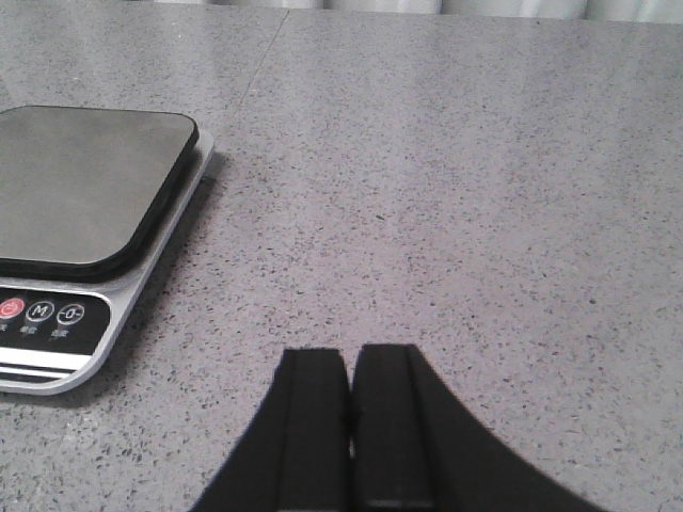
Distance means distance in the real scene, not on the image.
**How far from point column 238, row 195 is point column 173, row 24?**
roughly 12.6 inches

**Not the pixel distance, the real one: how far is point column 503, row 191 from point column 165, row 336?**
roughly 9.0 inches

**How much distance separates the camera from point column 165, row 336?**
roughly 10.3 inches

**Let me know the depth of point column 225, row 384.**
roughly 9.6 inches

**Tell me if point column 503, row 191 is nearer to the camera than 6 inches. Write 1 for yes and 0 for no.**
0

